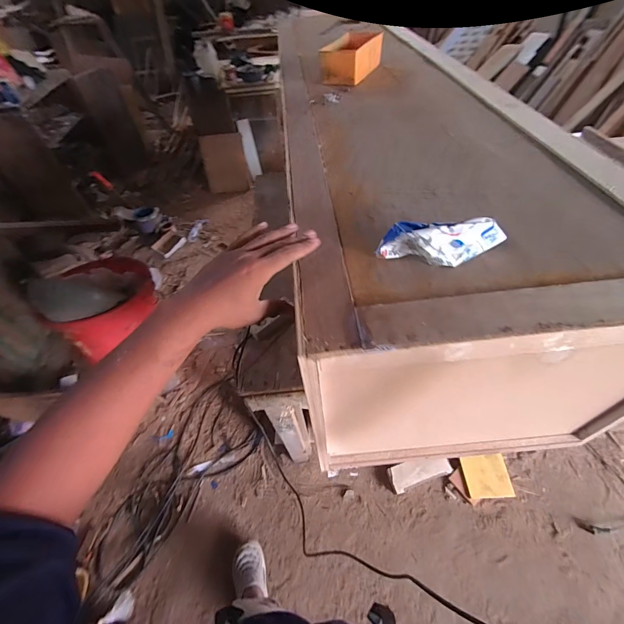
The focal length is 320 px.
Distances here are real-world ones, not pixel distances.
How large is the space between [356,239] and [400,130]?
0.41 meters

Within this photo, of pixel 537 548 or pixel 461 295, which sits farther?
pixel 537 548

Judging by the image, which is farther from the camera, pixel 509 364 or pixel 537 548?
pixel 537 548

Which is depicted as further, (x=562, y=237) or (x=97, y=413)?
(x=562, y=237)

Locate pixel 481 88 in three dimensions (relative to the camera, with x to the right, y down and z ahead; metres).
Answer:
(0.474, -0.626, 0.890)

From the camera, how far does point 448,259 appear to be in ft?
1.36

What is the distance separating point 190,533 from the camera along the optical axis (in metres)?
1.41

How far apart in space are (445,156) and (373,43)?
0.69 m

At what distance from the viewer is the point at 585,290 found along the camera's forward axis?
37.8 centimetres

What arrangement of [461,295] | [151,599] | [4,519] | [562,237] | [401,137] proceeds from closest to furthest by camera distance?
1. [4,519]
2. [461,295]
3. [562,237]
4. [401,137]
5. [151,599]

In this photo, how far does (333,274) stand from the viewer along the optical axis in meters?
0.43

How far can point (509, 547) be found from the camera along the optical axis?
1.31 meters

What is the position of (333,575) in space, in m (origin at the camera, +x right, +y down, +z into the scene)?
(0.086, 1.056, 1.275)

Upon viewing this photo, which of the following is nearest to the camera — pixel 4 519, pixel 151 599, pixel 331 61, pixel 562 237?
pixel 4 519

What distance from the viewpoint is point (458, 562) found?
1281 mm

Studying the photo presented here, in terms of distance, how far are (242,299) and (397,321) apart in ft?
0.60

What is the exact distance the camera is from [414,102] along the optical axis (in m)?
0.83

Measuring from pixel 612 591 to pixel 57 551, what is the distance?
72.54 inches

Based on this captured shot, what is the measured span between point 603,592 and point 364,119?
185.6 cm

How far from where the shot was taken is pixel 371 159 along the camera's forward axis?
0.64 meters

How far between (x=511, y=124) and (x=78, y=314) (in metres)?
1.64

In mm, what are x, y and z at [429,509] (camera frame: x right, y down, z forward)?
(511, 859, 1381)

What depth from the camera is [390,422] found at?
24.11 inches
